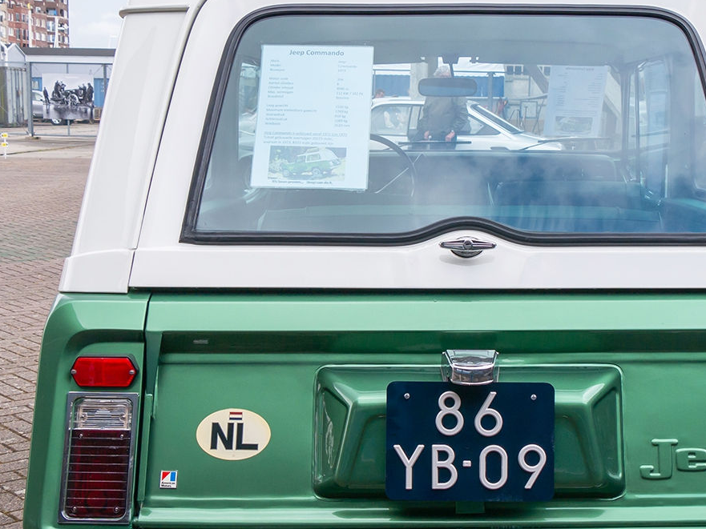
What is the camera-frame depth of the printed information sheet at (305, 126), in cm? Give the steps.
Opposite edges: (312, 45), (312, 189)
Real size across the view ≈ 34.0 cm
Size in the image = 189 − 45 = 144 px
Focal length ≈ 1070 px
Distance = focal length × real size ÷ size in the image = 1070 × 34.0 ÷ 144 = 252.6 cm
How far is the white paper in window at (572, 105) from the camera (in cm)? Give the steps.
Opposite edges: (575, 66), (575, 137)
Real size across the view ≈ 17.9 cm
Size in the image = 137 − 66 = 71 px
Distance = focal length × real size ÷ size in the image = 1070 × 17.9 ÷ 71 = 269.8 cm
